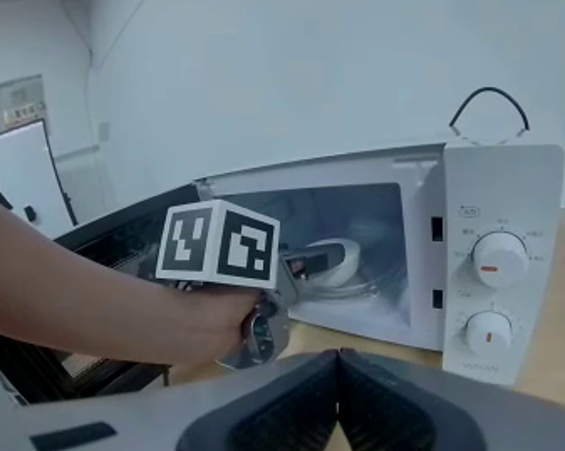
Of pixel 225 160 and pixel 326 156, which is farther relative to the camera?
pixel 225 160

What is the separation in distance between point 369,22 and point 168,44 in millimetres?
991

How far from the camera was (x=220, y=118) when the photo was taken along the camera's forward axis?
1017 mm

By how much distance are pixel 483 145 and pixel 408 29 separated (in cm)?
64.1

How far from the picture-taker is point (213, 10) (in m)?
0.847

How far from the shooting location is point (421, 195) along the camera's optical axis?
18.1cm

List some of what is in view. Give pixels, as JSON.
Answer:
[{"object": "bowl", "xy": [362, 264]}]

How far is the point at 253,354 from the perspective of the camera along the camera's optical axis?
0.823ft

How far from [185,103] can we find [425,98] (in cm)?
103.0

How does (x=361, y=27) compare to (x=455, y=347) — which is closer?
(x=455, y=347)

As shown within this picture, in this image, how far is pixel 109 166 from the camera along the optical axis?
2060mm

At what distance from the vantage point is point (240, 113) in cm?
94.5

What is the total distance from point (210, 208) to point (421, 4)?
0.727 meters

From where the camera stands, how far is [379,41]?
0.564m

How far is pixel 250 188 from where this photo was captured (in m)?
0.312

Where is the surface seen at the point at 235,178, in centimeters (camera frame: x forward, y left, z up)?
(32.1, 6.0, 5.8)

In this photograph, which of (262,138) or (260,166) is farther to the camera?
(262,138)

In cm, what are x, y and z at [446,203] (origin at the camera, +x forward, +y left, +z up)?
(14.6, -10.9, 1.5)
